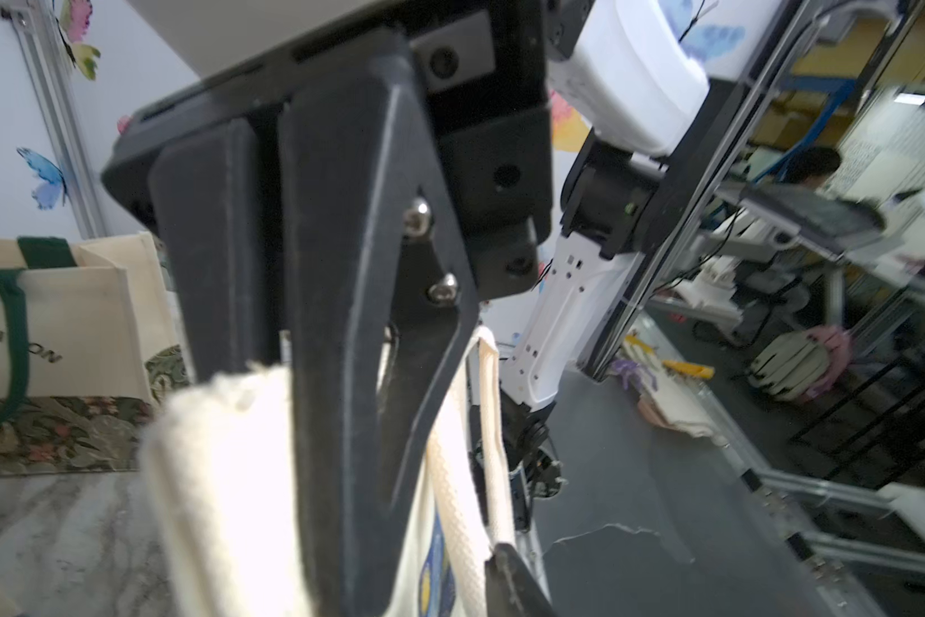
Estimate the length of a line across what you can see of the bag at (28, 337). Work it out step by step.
Actual size ≈ 24.3 cm
Edges: (28, 239), (28, 472)
Apparent size = 472 - 239 = 233 px
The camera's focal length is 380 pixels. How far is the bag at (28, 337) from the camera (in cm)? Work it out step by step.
Depth = focal length × actual size / apparent size = 380 × 24.3 / 233 = 39.6 cm
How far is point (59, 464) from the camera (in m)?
0.42
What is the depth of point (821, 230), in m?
0.51
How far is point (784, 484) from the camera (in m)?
0.65
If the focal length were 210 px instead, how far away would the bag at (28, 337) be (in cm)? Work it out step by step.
Depth = focal length × actual size / apparent size = 210 × 24.3 / 233 = 21.9 cm
